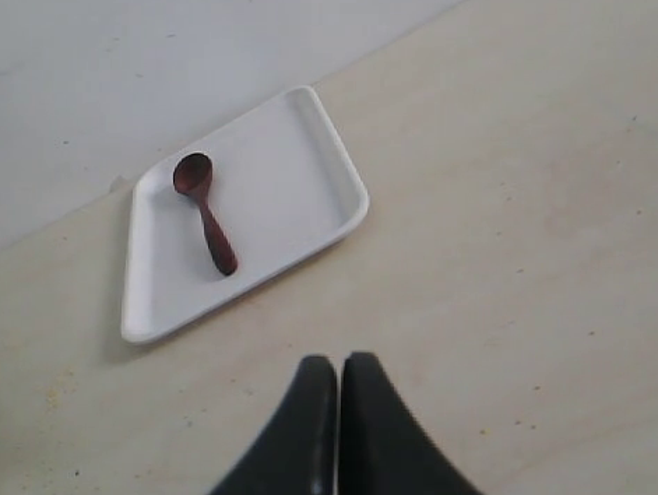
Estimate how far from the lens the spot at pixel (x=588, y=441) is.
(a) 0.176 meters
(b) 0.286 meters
b
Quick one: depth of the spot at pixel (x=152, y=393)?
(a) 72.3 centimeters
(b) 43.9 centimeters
b
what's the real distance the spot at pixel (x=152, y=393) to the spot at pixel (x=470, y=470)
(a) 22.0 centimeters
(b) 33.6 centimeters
a
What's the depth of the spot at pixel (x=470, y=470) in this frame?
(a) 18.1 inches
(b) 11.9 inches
b
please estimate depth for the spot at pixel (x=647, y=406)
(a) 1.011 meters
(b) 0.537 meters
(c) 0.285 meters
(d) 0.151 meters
c
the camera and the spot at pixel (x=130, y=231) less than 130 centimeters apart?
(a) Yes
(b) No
a
